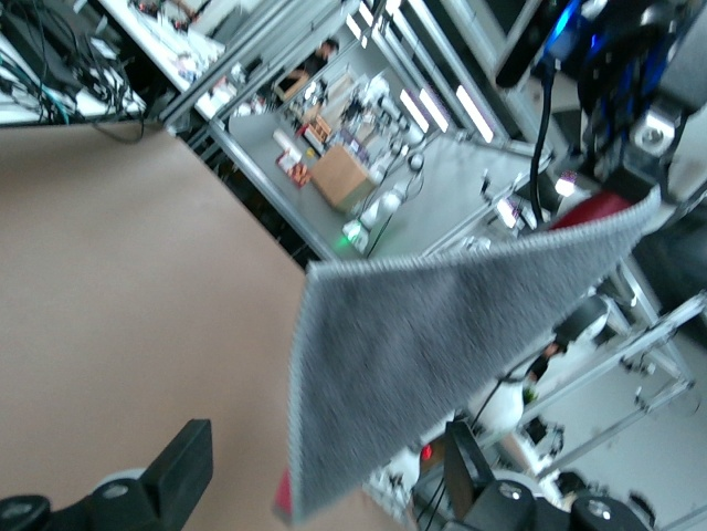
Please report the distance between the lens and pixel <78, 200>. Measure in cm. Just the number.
79

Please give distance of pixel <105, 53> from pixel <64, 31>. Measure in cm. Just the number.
17

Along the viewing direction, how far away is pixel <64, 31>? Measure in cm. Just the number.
106

